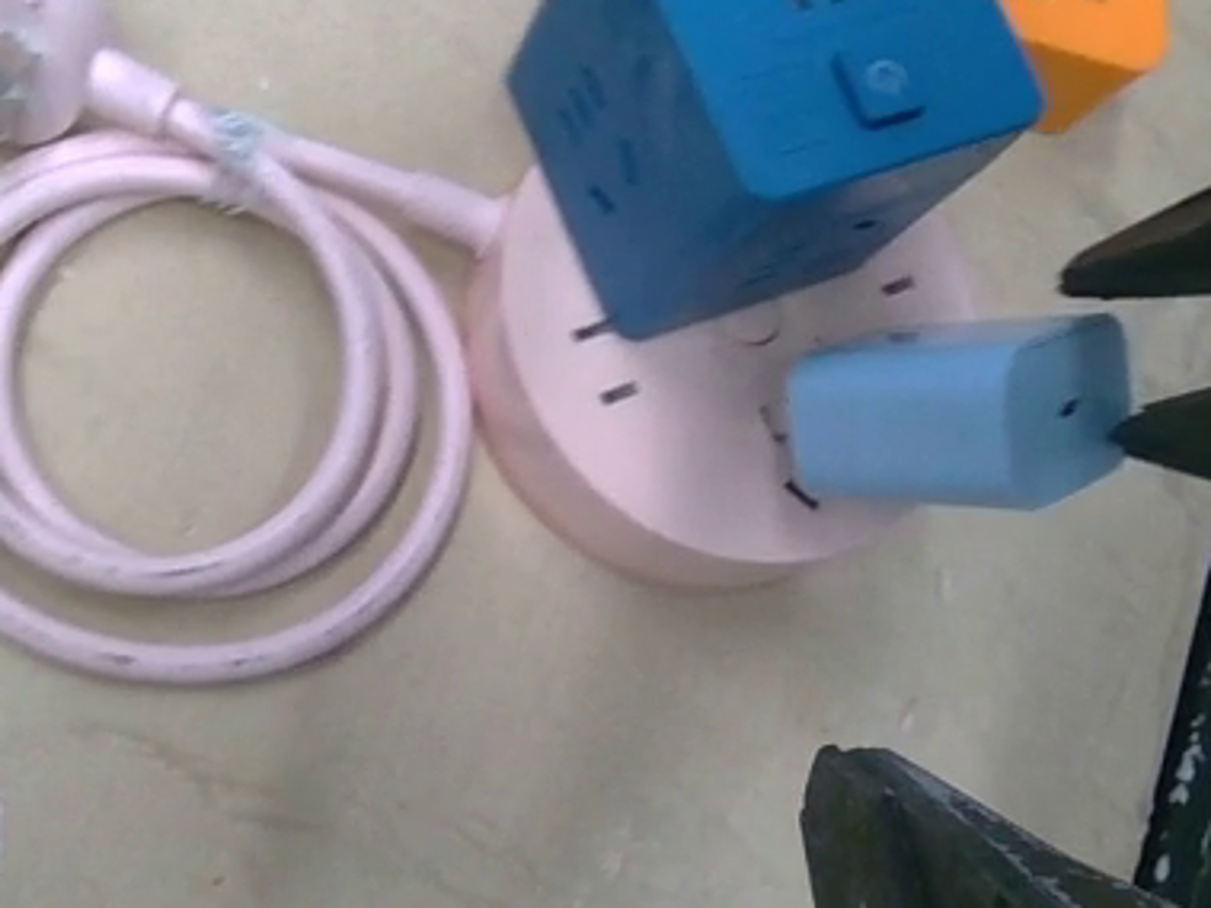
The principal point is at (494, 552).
Could you estimate the x, y, z coordinates of the blue cube socket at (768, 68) relative to the camera? I'd like them in centimetres, and the axes are x right, y down, z forward. (4.1, -7.3, 20.6)
What is the position of the light blue plug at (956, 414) in centimetres, measured from the camera along the axes x right, y down, z forward? (7.2, -2.2, 21.5)
